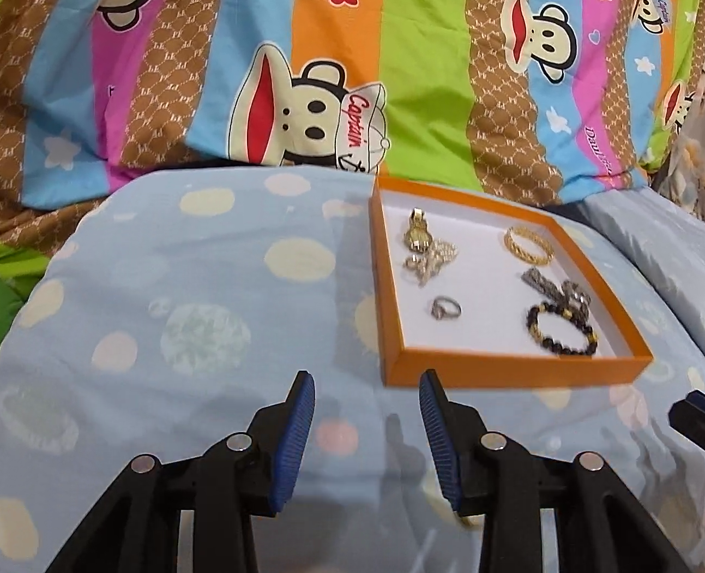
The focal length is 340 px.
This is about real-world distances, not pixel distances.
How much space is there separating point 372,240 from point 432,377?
6.69 inches

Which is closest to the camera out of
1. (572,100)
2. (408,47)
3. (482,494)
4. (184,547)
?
(482,494)

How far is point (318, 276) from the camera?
0.225 m

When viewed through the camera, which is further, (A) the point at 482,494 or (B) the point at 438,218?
(B) the point at 438,218

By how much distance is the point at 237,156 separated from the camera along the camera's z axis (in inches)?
15.07

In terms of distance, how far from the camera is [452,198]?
12.47 inches

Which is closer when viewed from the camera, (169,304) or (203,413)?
(203,413)

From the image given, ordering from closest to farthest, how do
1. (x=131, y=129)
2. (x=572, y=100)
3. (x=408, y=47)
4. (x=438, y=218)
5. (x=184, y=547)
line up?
(x=184, y=547) → (x=438, y=218) → (x=131, y=129) → (x=408, y=47) → (x=572, y=100)

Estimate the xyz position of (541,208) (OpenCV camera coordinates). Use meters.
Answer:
(0.300, -0.126, 0.466)

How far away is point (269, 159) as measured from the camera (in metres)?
0.394

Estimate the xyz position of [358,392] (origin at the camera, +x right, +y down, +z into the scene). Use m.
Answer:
(0.003, 0.053, 0.164)

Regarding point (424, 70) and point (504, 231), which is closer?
point (504, 231)

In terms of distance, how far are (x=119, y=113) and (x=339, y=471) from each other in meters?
0.509

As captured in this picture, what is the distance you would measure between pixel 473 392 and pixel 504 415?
2.3 cm

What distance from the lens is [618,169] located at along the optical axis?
20.38 inches

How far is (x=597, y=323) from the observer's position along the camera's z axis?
23.8 cm

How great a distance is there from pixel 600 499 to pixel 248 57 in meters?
0.492

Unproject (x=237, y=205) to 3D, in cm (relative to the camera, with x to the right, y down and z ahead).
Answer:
(-10.2, -7.1, 27.8)

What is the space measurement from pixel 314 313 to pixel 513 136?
1.516 ft

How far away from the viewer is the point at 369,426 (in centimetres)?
15.0

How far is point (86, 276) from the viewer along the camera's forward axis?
0.599 ft

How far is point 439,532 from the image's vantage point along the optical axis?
0.369 ft

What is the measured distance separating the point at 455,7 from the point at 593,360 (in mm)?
560
